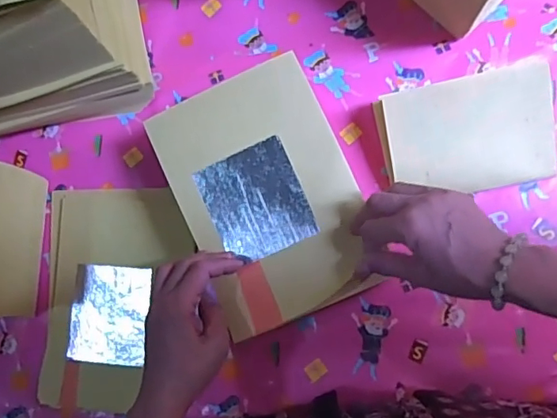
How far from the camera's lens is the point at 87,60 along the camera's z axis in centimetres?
49.1

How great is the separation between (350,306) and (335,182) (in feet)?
0.49

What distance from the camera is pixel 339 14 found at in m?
0.60

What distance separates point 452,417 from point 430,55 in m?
0.37

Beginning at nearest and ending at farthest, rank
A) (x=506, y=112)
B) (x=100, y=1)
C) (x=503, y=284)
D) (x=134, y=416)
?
1. (x=503, y=284)
2. (x=134, y=416)
3. (x=100, y=1)
4. (x=506, y=112)

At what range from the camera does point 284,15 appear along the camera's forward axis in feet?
1.99

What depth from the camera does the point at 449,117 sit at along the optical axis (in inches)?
21.52

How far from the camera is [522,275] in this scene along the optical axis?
37.3cm

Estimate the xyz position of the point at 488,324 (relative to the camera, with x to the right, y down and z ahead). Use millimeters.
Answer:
(214, 118, 554)

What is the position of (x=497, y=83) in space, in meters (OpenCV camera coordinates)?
(0.216, -0.124, 0.538)

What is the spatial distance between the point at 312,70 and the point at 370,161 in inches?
4.78

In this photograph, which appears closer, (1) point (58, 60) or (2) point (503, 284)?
(2) point (503, 284)

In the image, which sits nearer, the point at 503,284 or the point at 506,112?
the point at 503,284

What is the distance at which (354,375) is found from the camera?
562mm

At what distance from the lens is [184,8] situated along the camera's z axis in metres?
0.61

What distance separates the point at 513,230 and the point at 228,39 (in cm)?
37.6

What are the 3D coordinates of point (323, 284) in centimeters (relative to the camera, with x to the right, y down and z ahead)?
(4.1, 6.9, 48.2)

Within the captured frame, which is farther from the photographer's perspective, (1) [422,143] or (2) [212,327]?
(1) [422,143]

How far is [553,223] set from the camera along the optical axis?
0.56 metres

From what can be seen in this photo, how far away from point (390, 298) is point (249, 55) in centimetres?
31.4

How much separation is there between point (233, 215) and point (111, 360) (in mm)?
231

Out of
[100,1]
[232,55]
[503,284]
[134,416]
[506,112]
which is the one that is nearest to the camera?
[503,284]

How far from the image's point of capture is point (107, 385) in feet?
1.90
